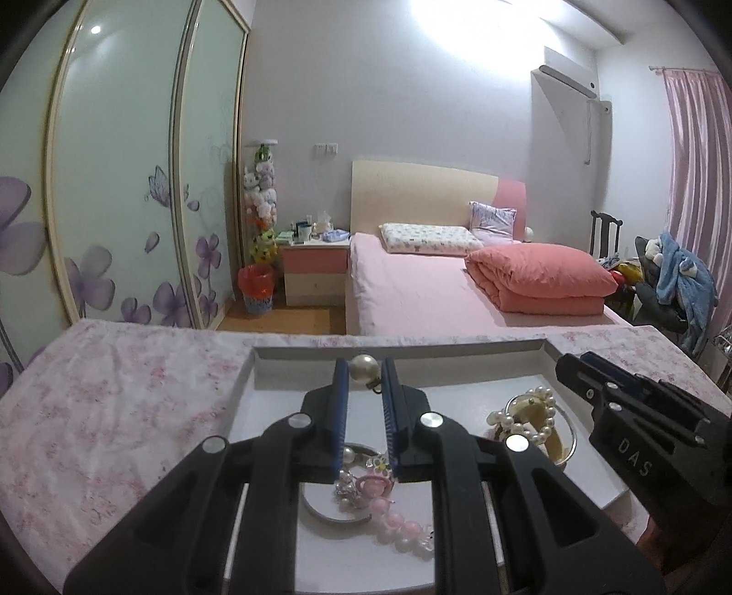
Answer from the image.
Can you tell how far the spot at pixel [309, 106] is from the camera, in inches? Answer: About 67.0in
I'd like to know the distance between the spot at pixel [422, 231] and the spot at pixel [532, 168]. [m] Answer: About 1.307m
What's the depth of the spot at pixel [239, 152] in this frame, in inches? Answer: About 68.5in
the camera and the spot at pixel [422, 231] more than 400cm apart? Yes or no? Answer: No
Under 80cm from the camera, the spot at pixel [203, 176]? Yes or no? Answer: No
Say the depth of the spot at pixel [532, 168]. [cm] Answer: About 197.2cm
